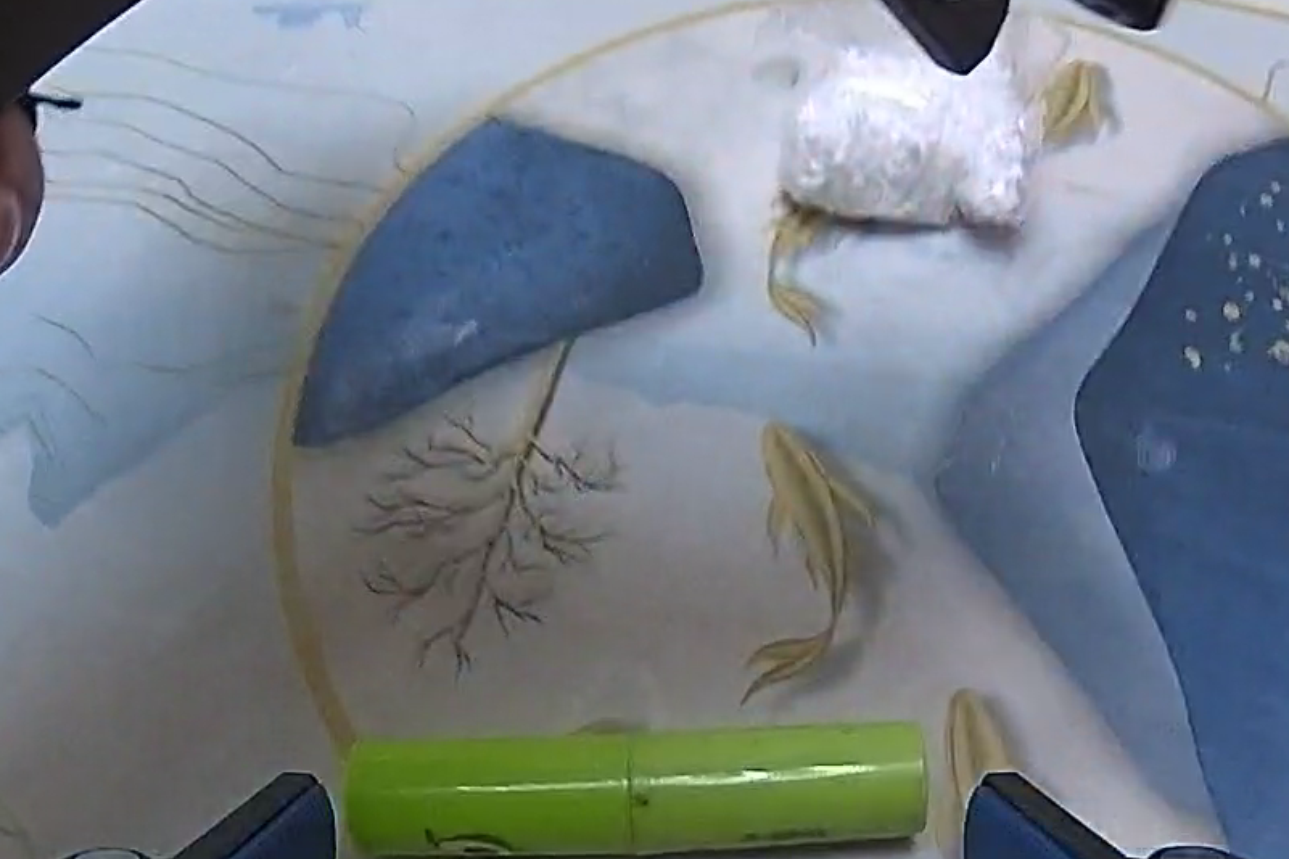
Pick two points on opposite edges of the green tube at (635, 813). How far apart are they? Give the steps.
Real size ~ 1.7 cm
Edges: (632, 733), (637, 858)
Apparent size = sqrt((637 - 632)**2 + (858 - 733)**2) = 125 px
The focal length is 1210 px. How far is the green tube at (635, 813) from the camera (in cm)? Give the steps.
Distance = focal length * real size / apparent size = 1210 * 1.7 / 125 = 16.5 cm
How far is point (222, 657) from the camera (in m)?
0.192
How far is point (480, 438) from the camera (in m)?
0.213
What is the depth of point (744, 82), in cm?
26.3
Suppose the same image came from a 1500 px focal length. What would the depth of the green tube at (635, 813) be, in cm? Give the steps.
Distance = focal length * real size / apparent size = 1500 * 1.7 / 125 = 20.4 cm
